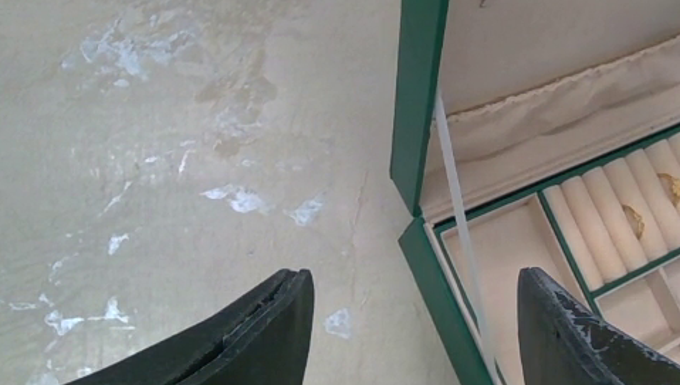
What's the 3D distance the spot at pixel (564,375) to the spot at pixel (533,156) in cm? Answer: 25.8 centimeters
I'd like to know the distance between the spot at pixel (209,229) and the spot at pixel (535,63). Measure in cm. Answer: 20.9 centimeters
Distance of the spot at pixel (447,216) relative to the spot at pixel (14,289) in cm? Answer: 23.5 centimeters
Is it the spot at pixel (533,156) or the spot at pixel (535,63) that's closer to the camera? Answer: the spot at pixel (535,63)
Less than 56 centimeters from the camera: is that where the spot at pixel (209,229) is? Answer: yes
Now determine: the spot at pixel (481,149) or the spot at pixel (564,375), which is farther from the camera? Answer: the spot at pixel (481,149)
